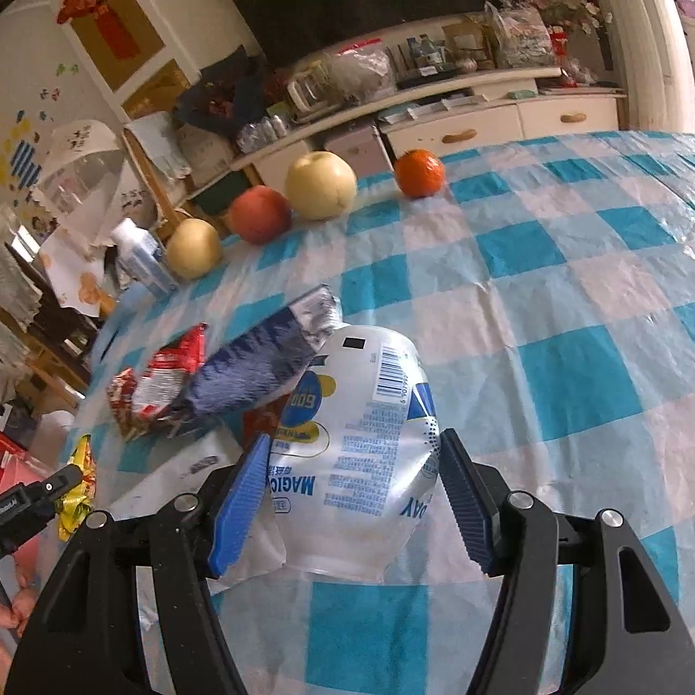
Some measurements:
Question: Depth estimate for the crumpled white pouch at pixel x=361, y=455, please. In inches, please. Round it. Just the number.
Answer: 4

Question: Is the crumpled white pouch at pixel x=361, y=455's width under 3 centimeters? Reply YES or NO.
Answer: NO

